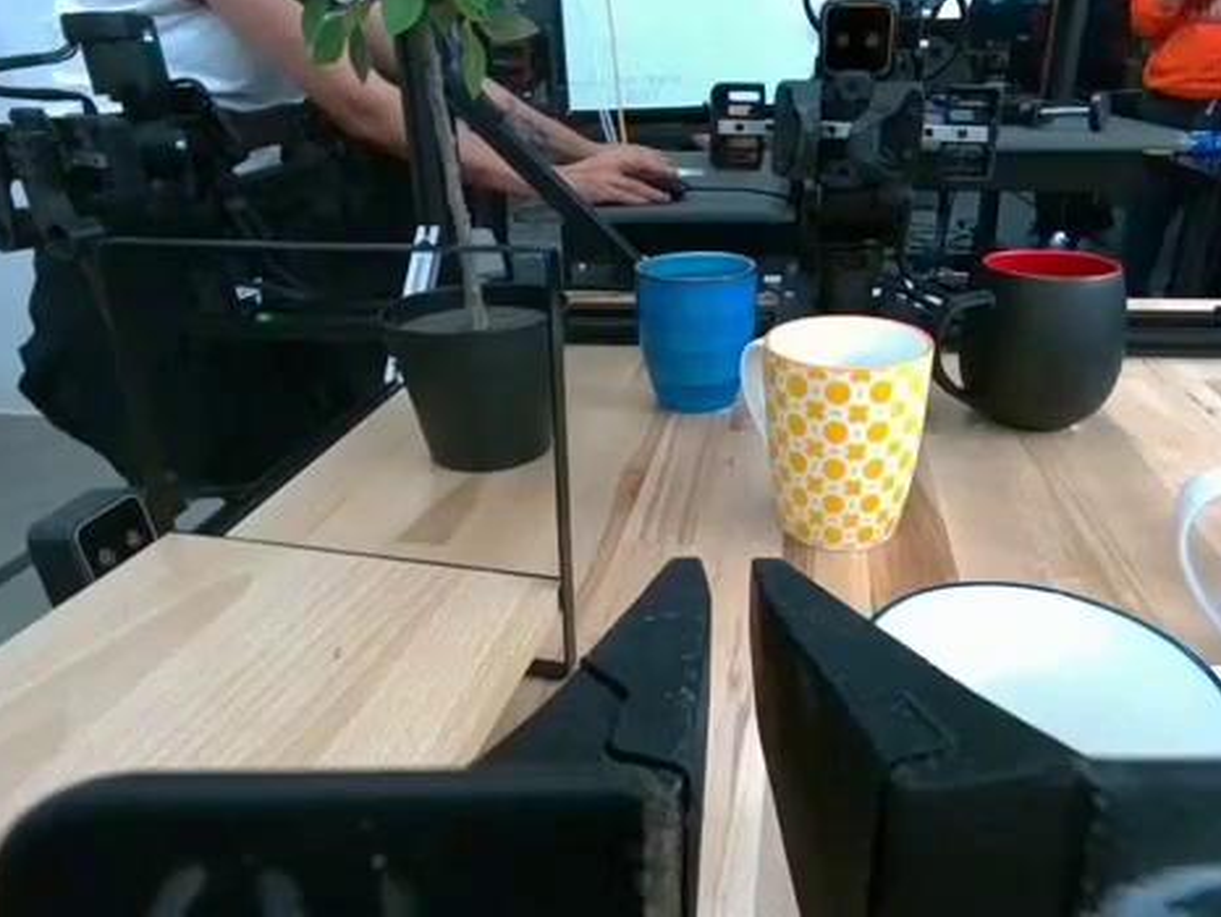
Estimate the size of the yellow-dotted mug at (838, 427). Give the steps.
True size ~ 12.4 cm
Edge pixels: (838, 318), (838, 548)
Size in the image = 548 - 318 = 230 px
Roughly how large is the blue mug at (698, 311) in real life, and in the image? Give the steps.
True size ~ 12.0 cm
Edge pixels: (698, 252), (698, 412)
Size in the image = 412 - 252 = 160 px
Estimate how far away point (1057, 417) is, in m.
0.56
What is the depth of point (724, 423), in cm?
60.4
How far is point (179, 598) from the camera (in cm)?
35.1
